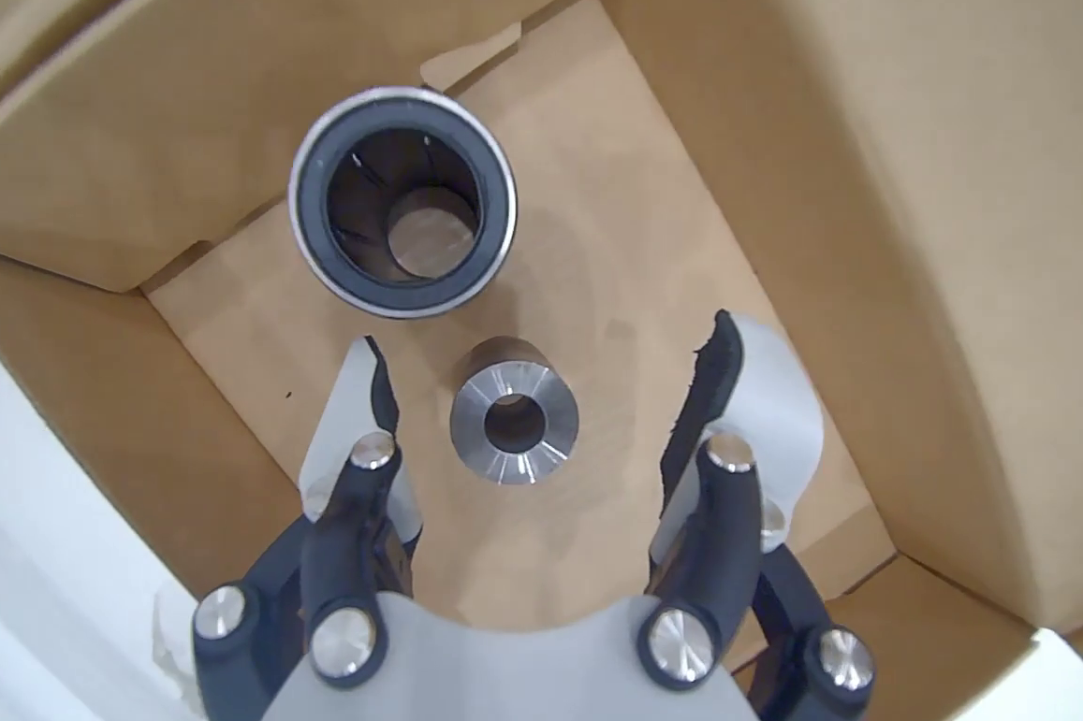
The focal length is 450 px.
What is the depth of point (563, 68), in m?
0.157
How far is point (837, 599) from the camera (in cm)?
19.9
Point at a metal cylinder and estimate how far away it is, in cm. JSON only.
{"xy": [403, 205], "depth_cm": 16.0}
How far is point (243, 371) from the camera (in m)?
0.167
